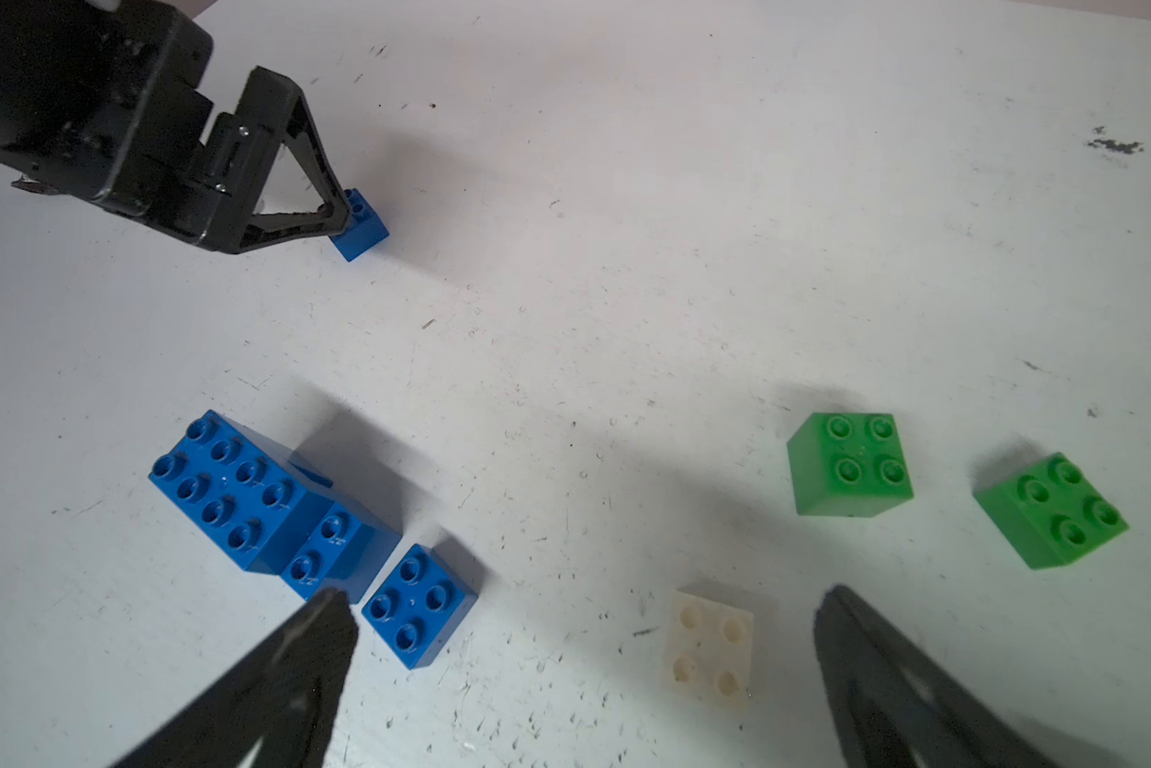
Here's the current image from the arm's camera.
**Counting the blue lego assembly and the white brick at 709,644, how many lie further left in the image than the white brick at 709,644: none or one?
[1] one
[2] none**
[1] one

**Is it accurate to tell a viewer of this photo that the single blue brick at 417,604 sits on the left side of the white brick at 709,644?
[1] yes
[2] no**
[1] yes

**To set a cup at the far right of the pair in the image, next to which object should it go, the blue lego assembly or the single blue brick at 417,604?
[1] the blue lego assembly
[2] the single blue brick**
[2] the single blue brick

